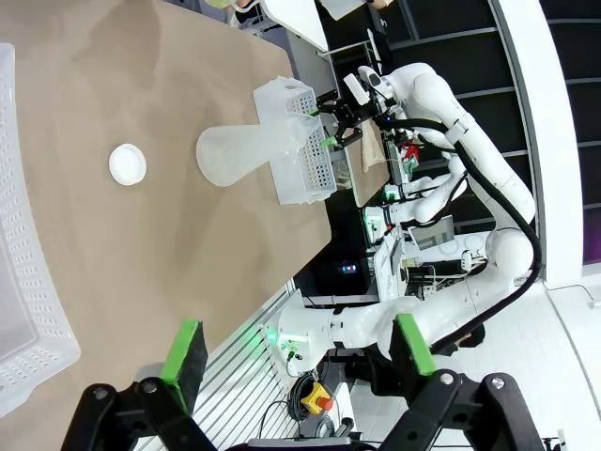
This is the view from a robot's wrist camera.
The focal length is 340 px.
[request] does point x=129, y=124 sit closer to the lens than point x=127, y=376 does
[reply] no
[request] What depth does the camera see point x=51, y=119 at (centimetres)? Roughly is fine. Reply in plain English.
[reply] The z-distance from the camera to point x=51, y=119 is 30 cm.
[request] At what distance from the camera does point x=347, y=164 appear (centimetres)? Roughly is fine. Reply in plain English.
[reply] Point x=347, y=164 is at a depth of 178 cm.
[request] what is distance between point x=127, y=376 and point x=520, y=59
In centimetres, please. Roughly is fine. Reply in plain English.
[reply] Point x=127, y=376 and point x=520, y=59 sit about 514 cm from each other.
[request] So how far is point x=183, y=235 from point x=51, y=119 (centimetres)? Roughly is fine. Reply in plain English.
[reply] The estimated distance from point x=51, y=119 to point x=183, y=235 is 25 cm.
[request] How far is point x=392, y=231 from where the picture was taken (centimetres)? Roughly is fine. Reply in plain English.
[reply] The camera depth at point x=392, y=231 is 230 cm.
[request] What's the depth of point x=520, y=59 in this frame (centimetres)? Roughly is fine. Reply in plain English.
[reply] The range from the camera to point x=520, y=59 is 348 cm.
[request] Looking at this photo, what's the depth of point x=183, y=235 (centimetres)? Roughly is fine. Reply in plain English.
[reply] Relative to the camera, point x=183, y=235 sits at a depth of 48 cm.
